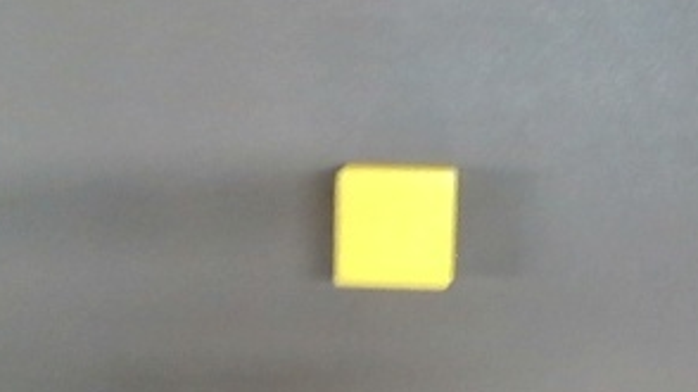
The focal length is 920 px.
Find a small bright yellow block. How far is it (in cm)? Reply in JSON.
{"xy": [395, 210], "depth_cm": 38.1}
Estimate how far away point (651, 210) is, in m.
0.43
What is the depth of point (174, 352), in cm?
43.8
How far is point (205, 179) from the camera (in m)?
0.42
